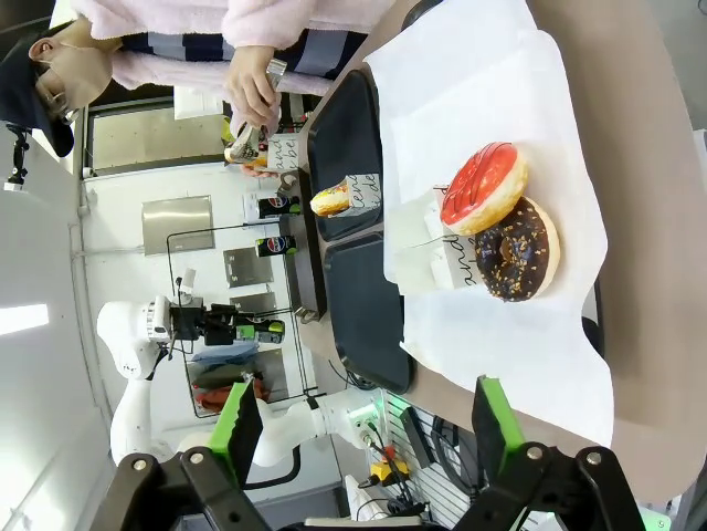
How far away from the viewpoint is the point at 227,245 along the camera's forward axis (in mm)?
3108

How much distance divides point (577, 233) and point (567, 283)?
0.043 m

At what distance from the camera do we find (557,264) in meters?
0.294

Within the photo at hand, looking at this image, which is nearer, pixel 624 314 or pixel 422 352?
pixel 624 314

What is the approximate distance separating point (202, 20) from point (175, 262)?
8.973 feet

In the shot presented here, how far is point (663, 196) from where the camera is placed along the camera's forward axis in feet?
0.728

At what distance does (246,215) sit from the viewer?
10.286ft

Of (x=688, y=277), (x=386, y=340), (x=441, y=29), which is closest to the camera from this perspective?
(x=688, y=277)

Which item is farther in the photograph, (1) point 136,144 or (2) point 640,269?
(1) point 136,144

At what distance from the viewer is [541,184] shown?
306mm

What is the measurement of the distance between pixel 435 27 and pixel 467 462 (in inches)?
25.88

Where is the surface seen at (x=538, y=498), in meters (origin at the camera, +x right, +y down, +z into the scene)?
(0.050, 0.058, 0.087)

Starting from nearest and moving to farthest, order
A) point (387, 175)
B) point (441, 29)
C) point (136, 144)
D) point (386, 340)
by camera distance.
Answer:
point (441, 29)
point (387, 175)
point (386, 340)
point (136, 144)

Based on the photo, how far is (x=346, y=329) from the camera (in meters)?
0.780

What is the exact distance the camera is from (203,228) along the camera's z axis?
10.006 feet

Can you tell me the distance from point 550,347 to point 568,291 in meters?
0.059

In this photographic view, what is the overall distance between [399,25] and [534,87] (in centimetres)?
28.6

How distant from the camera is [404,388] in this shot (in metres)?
0.598

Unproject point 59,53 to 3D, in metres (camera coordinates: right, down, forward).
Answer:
(-0.503, -0.391, 0.491)

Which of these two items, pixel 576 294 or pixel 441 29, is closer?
pixel 576 294

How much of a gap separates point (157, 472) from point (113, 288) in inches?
130.65

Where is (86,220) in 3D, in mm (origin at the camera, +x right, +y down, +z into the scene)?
(-2107, -463, 2767)

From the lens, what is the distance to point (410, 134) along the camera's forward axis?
472mm
